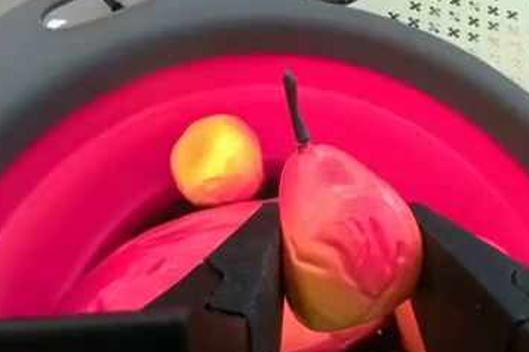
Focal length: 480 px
Do you know how wide the small orange-yellow fruit is? Write numbers in words.
Twenty-eight millimetres
Say how far the small orange-yellow fruit at column 218, row 158 is from the red-yellow pear at column 341, row 234. Write numbers in words.
Sixty-eight millimetres
How much distance separates the camera from the small orange-yellow fruit? Write numbers in words.
One hundred forty-two millimetres
